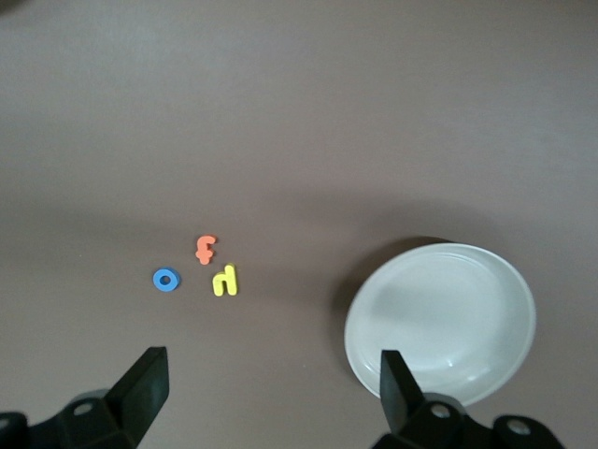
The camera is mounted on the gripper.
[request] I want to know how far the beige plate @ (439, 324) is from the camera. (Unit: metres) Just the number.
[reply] 0.393
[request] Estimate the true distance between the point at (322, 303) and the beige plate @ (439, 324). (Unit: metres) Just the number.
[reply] 0.130
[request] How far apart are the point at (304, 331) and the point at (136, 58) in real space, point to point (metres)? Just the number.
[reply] 0.317
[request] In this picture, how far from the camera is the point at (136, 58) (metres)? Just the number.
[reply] 0.325
